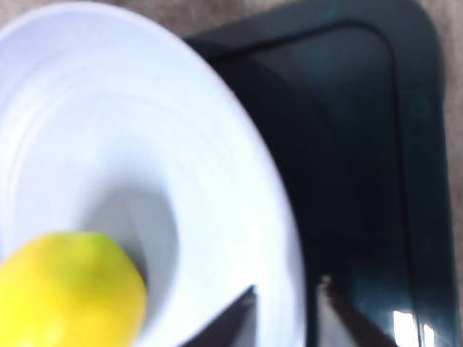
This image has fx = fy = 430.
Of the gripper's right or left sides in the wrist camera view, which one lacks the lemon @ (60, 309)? Right.
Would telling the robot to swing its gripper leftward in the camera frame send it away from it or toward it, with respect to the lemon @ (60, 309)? Toward it.
